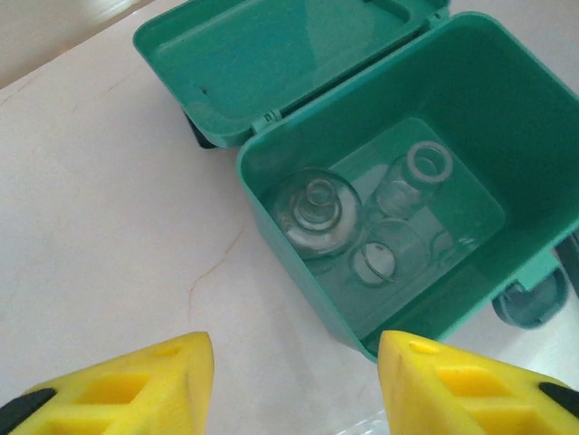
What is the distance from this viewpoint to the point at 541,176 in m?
0.28

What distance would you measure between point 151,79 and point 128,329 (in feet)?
0.82

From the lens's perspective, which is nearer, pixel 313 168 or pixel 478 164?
pixel 313 168

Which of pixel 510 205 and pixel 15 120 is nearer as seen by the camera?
pixel 510 205

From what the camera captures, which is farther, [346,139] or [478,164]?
[478,164]

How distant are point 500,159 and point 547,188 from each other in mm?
45

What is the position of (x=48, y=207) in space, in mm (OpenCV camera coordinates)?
(-227, -9, 330)

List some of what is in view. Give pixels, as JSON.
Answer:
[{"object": "glass flasks", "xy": [317, 213]}]

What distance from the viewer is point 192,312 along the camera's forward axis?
30.6 cm

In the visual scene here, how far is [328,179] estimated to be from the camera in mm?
249

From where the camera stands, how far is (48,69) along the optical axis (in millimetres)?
372

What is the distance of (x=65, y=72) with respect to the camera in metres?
0.37

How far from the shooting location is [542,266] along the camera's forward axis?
19.7 centimetres

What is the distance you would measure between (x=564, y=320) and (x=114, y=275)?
0.40m

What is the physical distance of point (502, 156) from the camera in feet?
1.00

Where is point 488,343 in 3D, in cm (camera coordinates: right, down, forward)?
(17.0, 10.9, 30.3)

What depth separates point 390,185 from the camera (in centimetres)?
29.7

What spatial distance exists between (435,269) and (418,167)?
0.342 feet
